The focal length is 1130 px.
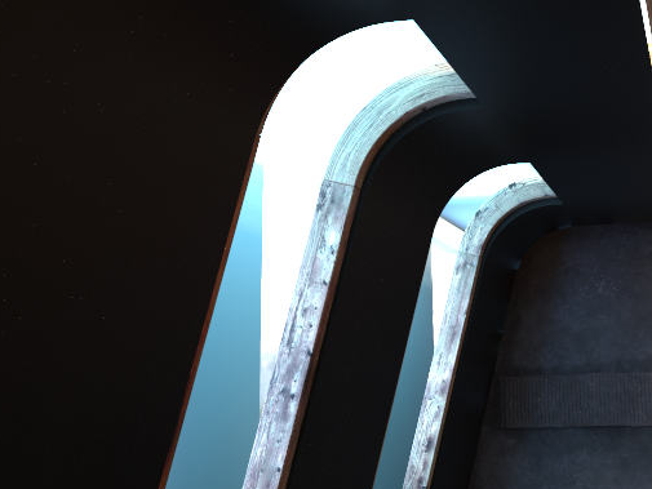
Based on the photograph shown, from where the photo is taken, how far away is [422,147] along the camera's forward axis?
6.20m

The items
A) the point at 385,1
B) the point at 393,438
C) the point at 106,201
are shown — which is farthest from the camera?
the point at 393,438

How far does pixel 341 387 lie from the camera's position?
20.5ft

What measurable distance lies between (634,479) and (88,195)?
7.57 meters

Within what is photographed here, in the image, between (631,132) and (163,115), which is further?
(631,132)

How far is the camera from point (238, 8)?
3.84 meters

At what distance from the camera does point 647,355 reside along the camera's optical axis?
9.99 metres

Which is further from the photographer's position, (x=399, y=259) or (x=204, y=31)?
(x=399, y=259)

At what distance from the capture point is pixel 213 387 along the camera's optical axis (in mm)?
6990

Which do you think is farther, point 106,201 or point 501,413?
point 501,413

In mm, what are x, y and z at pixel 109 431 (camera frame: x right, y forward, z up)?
(-712, 3985, -610)

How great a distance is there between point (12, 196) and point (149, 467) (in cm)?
150

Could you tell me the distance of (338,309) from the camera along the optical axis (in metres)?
5.91

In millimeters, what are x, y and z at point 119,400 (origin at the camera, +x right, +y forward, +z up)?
(-684, 4000, -512)

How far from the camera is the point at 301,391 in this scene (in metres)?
5.76

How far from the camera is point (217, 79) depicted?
4.05m

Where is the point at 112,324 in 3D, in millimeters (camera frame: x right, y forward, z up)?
(-683, 3832, -250)

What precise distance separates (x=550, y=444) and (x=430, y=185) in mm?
4213

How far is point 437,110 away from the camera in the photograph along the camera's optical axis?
229 inches

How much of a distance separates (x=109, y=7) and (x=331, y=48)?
3274mm

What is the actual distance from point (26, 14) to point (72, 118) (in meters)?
0.40

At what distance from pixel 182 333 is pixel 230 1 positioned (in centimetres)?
127

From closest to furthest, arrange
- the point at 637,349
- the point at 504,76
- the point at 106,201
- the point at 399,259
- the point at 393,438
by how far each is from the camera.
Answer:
the point at 106,201, the point at 504,76, the point at 399,259, the point at 637,349, the point at 393,438
